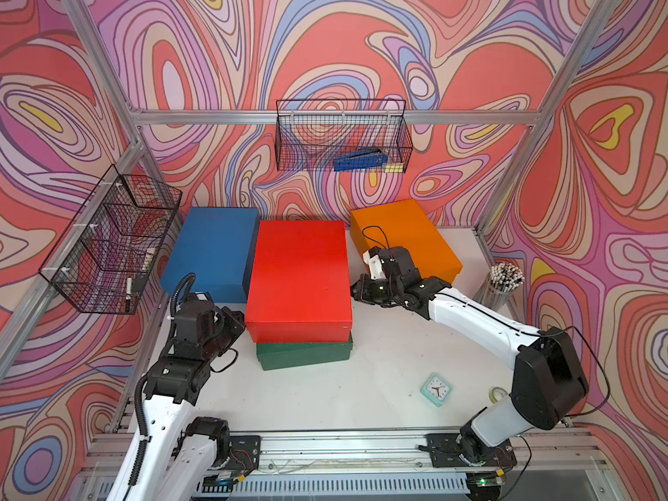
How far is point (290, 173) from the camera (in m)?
1.09
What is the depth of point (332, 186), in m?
1.13
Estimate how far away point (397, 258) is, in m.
0.66
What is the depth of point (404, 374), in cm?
87.5
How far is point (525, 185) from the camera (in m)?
1.03
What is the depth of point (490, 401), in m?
0.82
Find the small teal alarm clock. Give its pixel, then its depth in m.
(434, 389), 0.825 m
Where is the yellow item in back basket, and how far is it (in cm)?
(389, 167), 85.6 cm
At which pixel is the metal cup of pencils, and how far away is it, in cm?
(504, 278), 85.5 cm
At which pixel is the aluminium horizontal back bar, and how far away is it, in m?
(515, 118), 0.917 m
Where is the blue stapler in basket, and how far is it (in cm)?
(374, 156), 87.2 cm
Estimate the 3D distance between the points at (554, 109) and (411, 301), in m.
0.74
